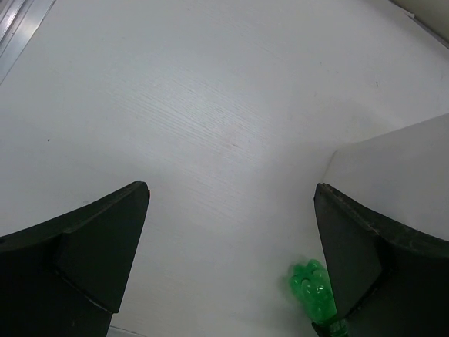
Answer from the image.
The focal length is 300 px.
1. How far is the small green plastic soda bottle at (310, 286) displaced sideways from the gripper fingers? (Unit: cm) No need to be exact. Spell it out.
eleven centimetres to the right
